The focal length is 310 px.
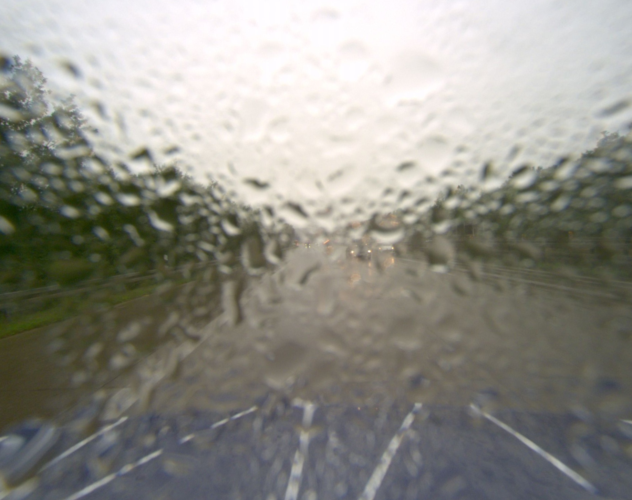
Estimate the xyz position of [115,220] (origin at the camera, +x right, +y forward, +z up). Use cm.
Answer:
(-1090, 1689, 157)

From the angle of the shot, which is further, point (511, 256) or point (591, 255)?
point (511, 256)

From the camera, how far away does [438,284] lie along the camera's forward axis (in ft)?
36.1

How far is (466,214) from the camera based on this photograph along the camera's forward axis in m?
73.1

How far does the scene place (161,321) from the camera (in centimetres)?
719

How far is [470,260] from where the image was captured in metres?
21.2

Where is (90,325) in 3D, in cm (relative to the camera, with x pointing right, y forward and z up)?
(-514, 709, -171)

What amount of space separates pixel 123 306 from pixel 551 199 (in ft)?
190

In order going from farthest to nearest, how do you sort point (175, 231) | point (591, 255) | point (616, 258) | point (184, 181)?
point (184, 181) > point (175, 231) > point (591, 255) > point (616, 258)

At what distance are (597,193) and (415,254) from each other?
29678 mm

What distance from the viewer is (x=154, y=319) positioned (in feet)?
24.2

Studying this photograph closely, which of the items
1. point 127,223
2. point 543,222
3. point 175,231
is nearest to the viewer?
point 127,223

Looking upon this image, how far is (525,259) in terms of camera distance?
16655 millimetres

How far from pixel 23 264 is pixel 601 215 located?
177ft

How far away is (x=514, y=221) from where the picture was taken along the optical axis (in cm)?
5538

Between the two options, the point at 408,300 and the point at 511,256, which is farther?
the point at 511,256

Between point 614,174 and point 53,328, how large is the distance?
54358 millimetres

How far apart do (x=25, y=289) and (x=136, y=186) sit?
553 inches

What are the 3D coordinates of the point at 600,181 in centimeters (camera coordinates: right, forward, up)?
(3607, 4014, 870)

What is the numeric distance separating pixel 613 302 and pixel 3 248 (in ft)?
58.6

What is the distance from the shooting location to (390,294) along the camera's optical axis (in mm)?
9352

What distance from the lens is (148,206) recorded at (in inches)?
790
